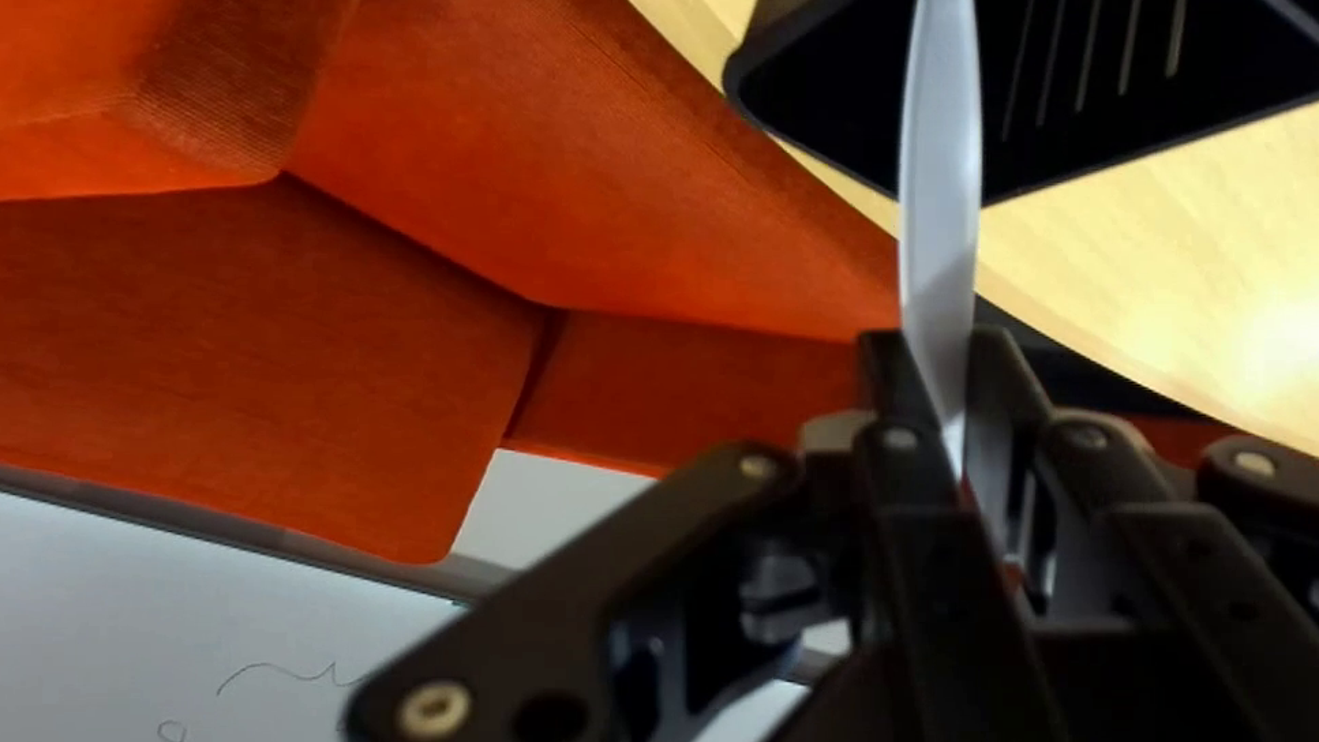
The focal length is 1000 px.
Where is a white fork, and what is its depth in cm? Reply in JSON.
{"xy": [940, 149], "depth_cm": 14.9}
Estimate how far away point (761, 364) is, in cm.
111.8
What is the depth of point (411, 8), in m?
0.61
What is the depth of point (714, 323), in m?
1.13
